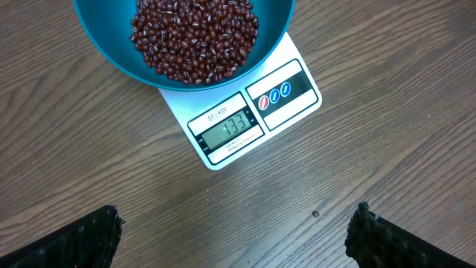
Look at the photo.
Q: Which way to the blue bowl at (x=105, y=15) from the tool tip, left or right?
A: Left.
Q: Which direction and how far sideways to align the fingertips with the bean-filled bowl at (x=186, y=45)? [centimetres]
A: 4.8 cm to the left.
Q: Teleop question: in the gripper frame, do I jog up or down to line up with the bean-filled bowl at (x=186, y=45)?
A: Up.
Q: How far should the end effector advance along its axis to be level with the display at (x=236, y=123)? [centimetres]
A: 17.3 cm.
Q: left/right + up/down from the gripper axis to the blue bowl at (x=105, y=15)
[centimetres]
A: 11.4 cm to the left, then 7.4 cm up.
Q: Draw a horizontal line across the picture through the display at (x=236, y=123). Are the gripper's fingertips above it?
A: No.
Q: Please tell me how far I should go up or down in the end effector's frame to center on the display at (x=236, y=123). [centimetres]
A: 3.4 cm down.
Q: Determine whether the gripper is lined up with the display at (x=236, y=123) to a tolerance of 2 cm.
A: No.
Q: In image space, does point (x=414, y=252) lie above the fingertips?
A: No.
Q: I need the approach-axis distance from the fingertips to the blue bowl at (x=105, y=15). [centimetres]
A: 15.8 cm.
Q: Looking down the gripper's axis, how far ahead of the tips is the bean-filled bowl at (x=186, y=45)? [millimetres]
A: 162 mm.
